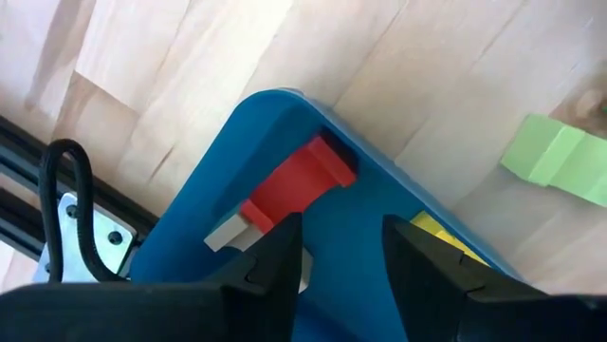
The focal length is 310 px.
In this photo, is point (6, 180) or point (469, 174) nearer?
point (469, 174)

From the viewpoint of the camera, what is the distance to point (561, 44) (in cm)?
14.7

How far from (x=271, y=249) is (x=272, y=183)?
0.313ft

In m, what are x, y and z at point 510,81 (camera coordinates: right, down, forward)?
(0.105, -0.048, 0.156)

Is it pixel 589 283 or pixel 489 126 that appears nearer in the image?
pixel 489 126

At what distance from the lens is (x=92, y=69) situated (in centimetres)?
18.5

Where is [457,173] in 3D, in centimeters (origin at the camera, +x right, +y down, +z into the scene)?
(8.7, 0.0, 17.6)

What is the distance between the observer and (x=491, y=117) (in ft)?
0.536

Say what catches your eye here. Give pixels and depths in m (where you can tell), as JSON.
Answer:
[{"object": "blue plastic bin", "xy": [223, 180]}, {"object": "red block", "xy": [296, 180], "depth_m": 0.167}]

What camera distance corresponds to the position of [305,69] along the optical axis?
6.61 inches

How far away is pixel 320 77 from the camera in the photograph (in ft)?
0.552

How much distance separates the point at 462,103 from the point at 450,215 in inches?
2.55

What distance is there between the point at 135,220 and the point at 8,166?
84 mm

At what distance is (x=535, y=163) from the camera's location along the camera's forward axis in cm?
14.1

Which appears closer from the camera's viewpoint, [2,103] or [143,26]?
[143,26]

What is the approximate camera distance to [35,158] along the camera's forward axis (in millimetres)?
194

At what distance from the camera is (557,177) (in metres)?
0.156

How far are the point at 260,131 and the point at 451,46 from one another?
111 millimetres
